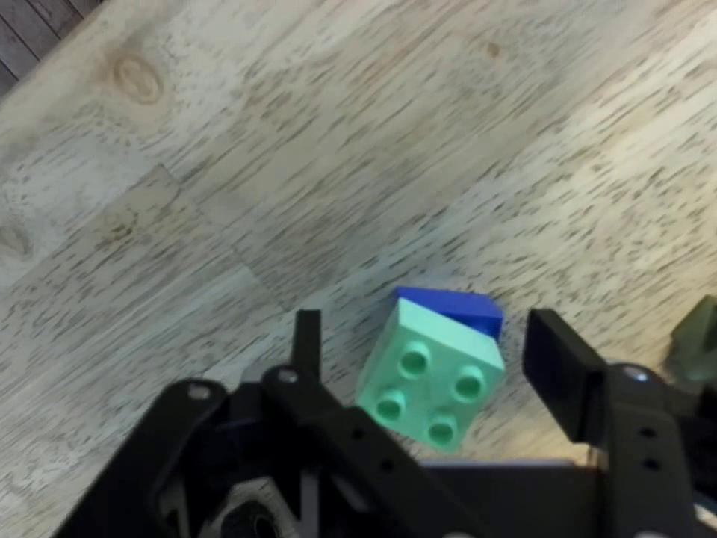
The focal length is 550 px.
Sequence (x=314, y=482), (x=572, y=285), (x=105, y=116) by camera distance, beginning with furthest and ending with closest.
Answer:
(x=572, y=285), (x=105, y=116), (x=314, y=482)

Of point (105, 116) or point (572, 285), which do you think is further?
point (572, 285)

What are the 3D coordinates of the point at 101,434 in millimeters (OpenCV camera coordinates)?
(-94, 61, 195)

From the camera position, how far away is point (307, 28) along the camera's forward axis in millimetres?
155

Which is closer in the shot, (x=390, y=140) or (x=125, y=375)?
(x=390, y=140)

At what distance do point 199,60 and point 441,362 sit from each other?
10.9 cm

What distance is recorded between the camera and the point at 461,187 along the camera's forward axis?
0.567 feet

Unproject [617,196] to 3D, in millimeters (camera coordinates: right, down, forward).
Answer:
(81, -23, 177)

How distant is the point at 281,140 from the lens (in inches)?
6.48

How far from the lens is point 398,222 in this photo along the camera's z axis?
175 millimetres

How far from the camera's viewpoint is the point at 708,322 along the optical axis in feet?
0.617

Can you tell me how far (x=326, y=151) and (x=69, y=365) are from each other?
11.6 centimetres

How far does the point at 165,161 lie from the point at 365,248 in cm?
6.8

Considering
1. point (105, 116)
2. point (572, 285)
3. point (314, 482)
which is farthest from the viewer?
point (572, 285)

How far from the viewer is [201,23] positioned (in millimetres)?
153

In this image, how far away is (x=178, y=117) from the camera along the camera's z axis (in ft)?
0.527

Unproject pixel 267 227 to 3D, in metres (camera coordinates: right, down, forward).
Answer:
(-0.029, -0.013, 0.173)

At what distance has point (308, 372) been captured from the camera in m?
0.125

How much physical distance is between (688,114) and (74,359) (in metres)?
0.212

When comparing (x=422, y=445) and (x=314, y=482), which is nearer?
(x=314, y=482)

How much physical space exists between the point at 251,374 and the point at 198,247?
0.047 meters

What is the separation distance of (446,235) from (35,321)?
0.459ft

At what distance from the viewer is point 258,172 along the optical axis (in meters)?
0.167
